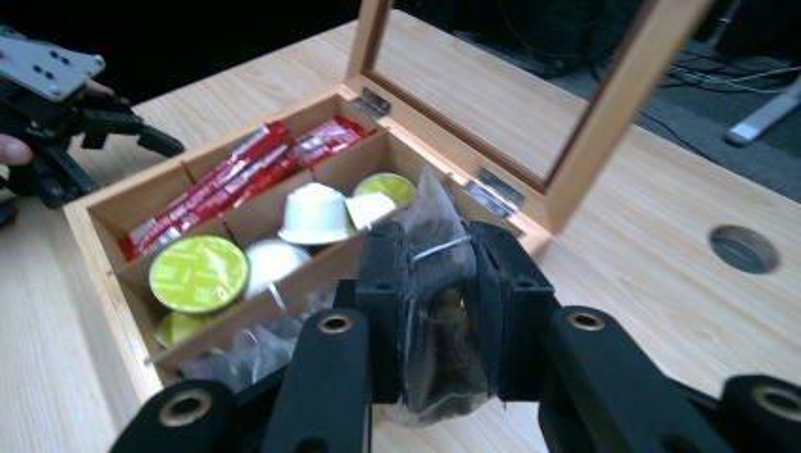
the hinge @ (x=488, y=189) width across	2 centimetres
depth reading for the box lid @ (x=541, y=165)	27 centimetres
the hinge @ (x=488, y=189) ↔ the box lid @ (x=541, y=165) distance	4 centimetres
the hinge @ (x=488, y=189) camera depth	27 centimetres
longest extent of the hinge @ (x=488, y=189)	4 centimetres
